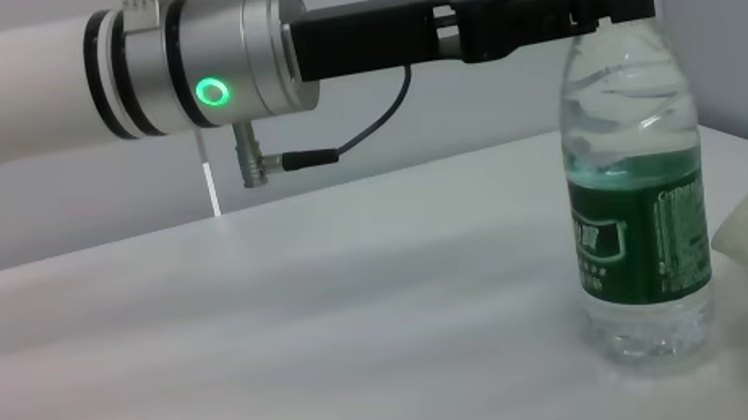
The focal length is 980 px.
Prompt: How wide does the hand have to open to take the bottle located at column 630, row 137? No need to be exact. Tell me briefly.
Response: Just about 6 cm.

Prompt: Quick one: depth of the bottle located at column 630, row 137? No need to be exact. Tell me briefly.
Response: 41 cm from the camera.

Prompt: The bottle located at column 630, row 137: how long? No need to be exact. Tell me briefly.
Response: close to 15 cm

